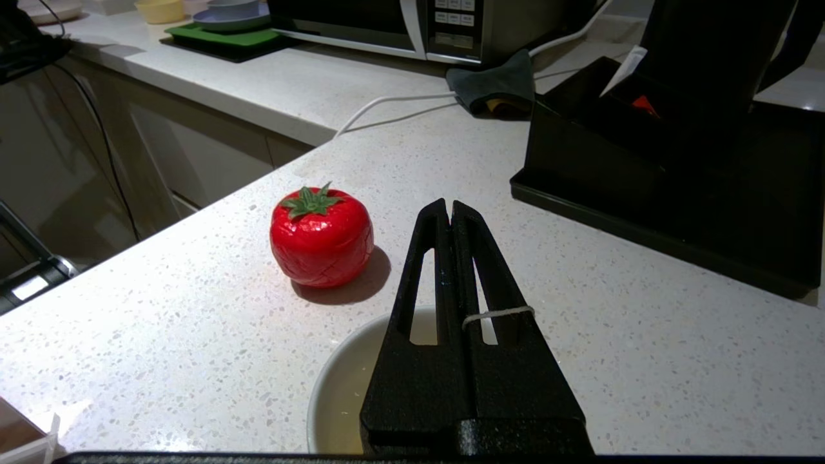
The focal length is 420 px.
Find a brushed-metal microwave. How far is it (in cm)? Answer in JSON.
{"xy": [471, 33], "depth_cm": 59.7}
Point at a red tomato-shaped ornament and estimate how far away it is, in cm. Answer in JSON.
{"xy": [322, 226], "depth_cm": 29.4}
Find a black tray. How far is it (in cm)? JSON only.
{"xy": [731, 216], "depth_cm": 37.3}
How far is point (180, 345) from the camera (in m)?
0.292
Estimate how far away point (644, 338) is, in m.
0.285
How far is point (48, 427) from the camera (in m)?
0.248
